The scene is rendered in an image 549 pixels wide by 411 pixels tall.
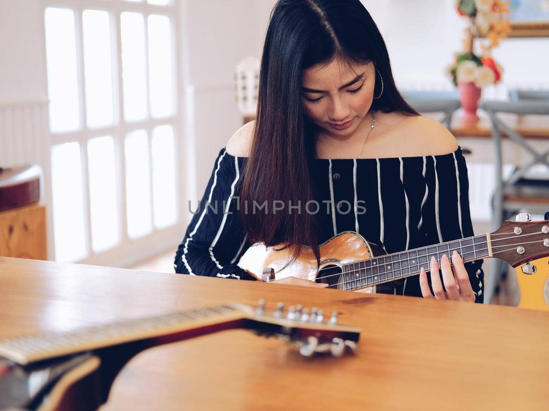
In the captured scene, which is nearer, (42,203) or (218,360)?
(218,360)

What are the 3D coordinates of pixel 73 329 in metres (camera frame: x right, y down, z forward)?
(-0.22, 0.14, 0.70)

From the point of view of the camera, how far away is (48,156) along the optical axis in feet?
9.36

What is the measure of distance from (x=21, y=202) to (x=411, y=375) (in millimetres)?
1723

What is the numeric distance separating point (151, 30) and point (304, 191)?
8.66ft

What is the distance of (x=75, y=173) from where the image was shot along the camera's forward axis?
10.2ft

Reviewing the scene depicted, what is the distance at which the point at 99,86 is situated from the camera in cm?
325

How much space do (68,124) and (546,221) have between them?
252cm

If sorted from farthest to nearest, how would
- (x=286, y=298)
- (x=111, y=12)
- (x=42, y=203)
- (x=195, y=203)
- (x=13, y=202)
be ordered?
(x=195, y=203) → (x=111, y=12) → (x=42, y=203) → (x=13, y=202) → (x=286, y=298)

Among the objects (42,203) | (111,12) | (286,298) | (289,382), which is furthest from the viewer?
(111,12)

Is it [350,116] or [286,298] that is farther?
[350,116]

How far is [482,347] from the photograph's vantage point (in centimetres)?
65

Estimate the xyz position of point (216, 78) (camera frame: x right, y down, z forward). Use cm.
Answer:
(-38, -84, 421)

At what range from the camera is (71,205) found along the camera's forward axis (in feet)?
10.0

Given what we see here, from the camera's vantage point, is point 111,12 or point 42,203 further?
point 111,12

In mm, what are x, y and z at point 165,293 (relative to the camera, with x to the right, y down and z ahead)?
(-140, 113, 815)

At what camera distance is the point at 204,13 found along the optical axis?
4009 mm

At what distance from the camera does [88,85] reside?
316 cm

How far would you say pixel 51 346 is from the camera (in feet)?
1.63

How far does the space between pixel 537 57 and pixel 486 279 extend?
1.87 metres

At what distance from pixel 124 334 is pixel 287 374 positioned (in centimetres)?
16

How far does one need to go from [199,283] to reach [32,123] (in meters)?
2.15

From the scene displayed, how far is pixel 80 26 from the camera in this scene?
3.02 meters
